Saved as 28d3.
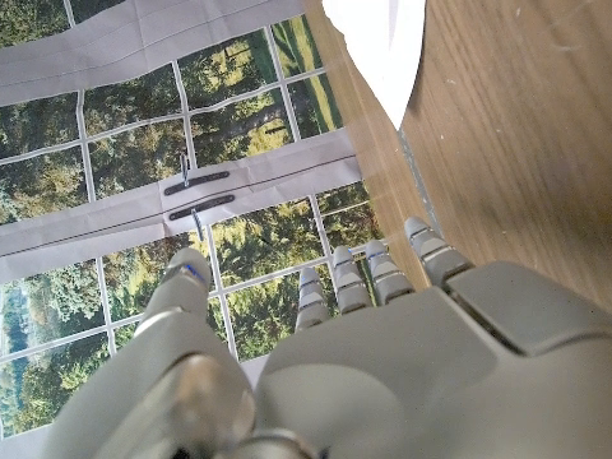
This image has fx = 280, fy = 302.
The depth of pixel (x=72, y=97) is 59 centimetres.
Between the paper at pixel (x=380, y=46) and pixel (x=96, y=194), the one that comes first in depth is the paper at pixel (x=380, y=46).
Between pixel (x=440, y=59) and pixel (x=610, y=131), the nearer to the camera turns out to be pixel (x=610, y=131).
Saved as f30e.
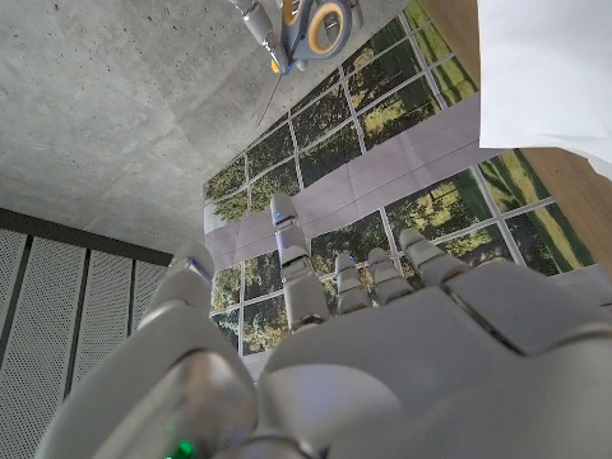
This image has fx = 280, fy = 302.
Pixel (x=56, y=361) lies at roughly 108 centimetres from the camera.
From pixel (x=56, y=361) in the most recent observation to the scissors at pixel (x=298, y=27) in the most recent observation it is 136 centimetres.
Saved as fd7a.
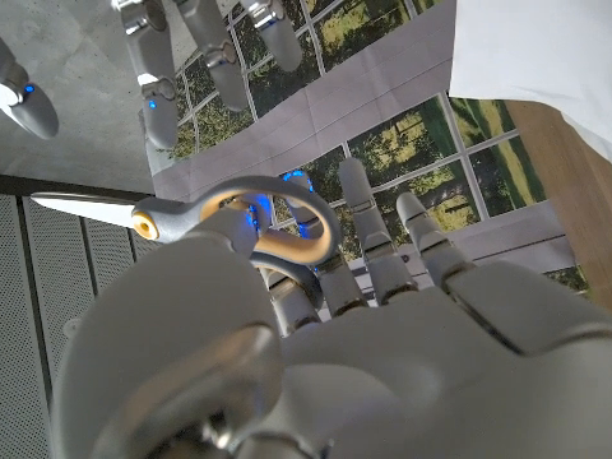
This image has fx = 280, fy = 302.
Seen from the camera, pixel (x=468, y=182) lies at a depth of 50 centimetres.
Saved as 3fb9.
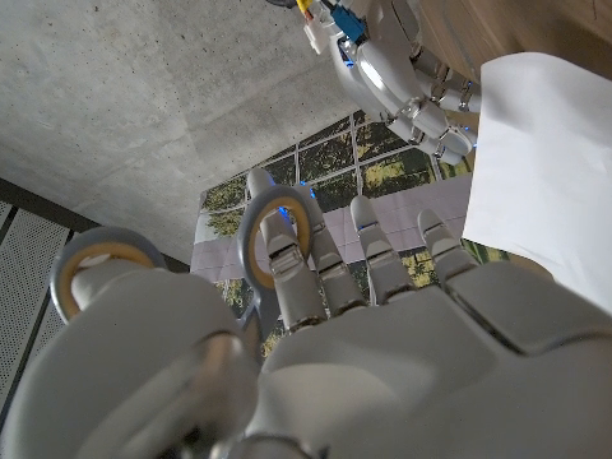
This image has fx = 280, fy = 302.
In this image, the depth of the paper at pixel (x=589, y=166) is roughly 22 centimetres.
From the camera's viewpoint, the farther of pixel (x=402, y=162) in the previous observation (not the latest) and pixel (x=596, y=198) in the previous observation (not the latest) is pixel (x=402, y=162) in the previous observation (not the latest).
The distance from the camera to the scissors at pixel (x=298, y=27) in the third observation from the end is 30 centimetres.
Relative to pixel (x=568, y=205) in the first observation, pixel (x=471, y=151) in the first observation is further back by 5 centimetres.
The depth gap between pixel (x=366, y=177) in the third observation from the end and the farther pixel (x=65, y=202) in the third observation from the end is 46 centimetres.
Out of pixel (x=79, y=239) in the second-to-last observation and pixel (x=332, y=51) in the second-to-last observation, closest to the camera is pixel (x=332, y=51) in the second-to-last observation.
